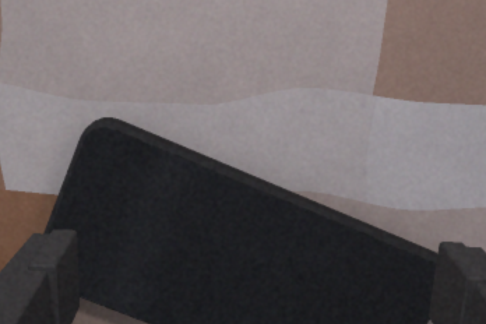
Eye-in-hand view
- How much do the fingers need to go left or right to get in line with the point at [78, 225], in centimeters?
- 6.3 cm to the left
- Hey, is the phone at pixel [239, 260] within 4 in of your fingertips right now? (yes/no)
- Yes
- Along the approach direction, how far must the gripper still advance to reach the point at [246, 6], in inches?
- Roughly 2.3 in
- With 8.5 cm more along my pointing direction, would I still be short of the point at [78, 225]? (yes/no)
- No
